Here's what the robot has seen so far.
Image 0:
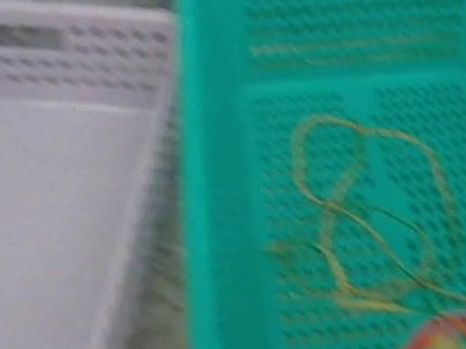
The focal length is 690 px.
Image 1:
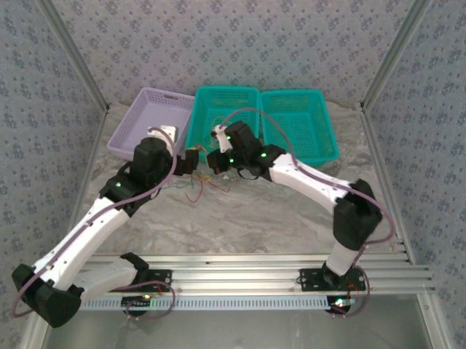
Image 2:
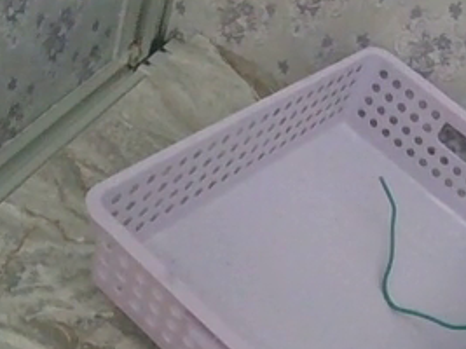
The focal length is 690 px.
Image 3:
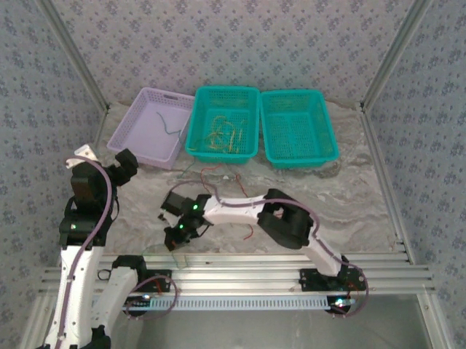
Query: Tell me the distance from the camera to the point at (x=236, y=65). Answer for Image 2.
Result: Its depth is about 683 millimetres.
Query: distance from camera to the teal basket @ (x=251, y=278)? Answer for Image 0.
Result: Somewhere near 419 millimetres.
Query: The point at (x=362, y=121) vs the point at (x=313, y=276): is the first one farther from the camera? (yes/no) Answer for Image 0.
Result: yes
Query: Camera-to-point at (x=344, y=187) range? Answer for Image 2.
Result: Looks like 594 millimetres.
